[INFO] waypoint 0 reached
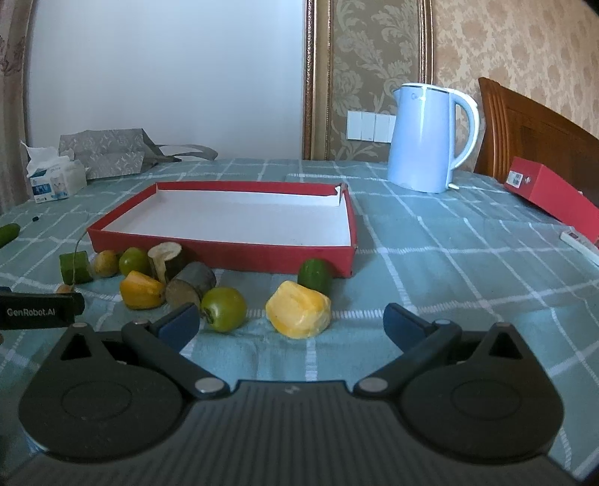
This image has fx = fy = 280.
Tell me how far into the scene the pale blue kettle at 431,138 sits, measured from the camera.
Approx. 50.7cm
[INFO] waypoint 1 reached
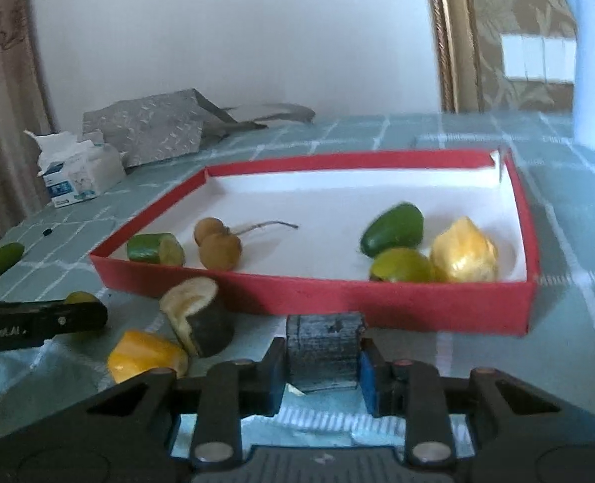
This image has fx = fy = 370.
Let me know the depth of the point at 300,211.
Approx. 33.2cm
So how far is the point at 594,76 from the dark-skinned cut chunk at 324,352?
Approx. 49.0cm
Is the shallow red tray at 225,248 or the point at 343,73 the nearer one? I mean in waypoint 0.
The shallow red tray at 225,248
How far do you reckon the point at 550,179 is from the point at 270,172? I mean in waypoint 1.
Approx. 29.2cm
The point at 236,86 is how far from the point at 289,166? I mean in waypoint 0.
Approx. 37.7cm
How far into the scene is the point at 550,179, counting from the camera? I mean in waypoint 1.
Approx. 30.5cm
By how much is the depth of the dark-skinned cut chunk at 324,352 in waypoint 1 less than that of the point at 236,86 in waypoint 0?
68.0cm
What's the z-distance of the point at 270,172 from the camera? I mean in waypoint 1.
Approx. 38.8cm
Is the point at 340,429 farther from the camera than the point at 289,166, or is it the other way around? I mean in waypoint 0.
The point at 289,166
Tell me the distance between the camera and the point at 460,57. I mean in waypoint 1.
Approx. 59.6cm
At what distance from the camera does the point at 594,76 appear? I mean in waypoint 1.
Approx. 32.7cm
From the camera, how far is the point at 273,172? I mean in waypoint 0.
Approx. 62.1cm
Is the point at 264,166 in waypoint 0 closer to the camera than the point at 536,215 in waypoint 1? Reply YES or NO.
NO
